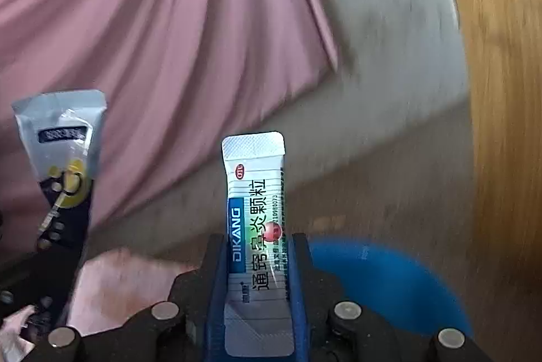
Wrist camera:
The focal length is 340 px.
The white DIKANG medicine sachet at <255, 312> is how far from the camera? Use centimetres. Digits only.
10.3

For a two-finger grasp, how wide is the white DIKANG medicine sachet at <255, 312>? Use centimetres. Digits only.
1.9

